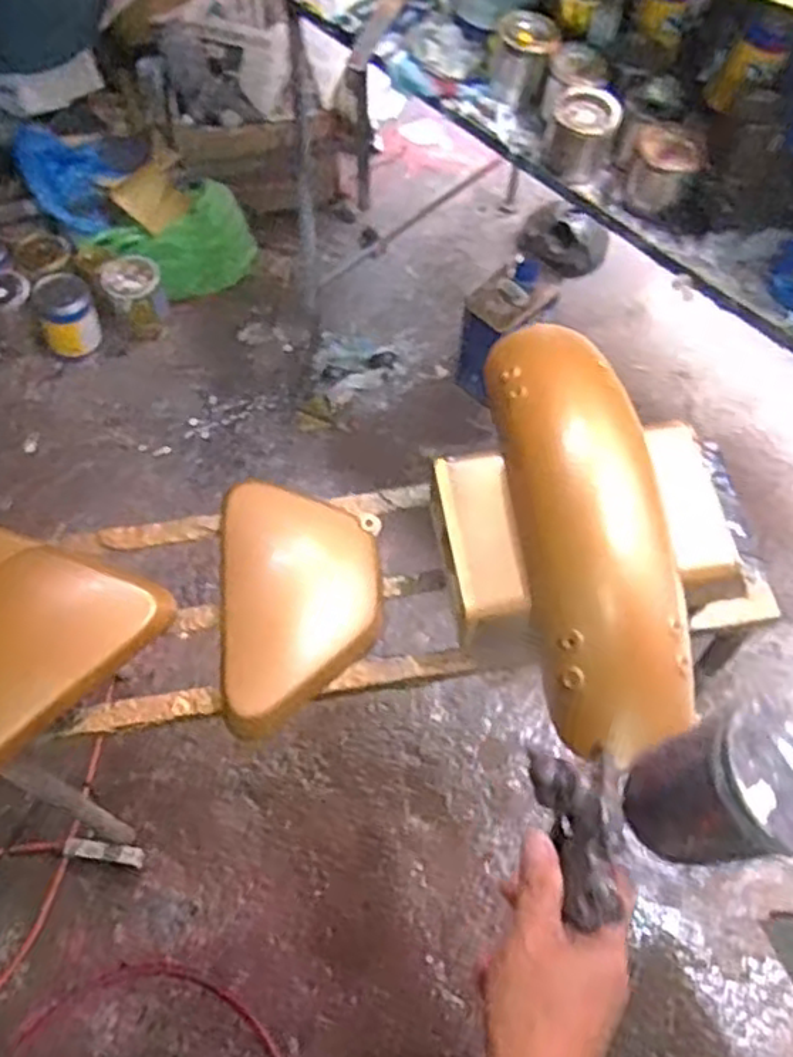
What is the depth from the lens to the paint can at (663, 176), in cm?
89.9
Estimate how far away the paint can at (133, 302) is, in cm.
165.5
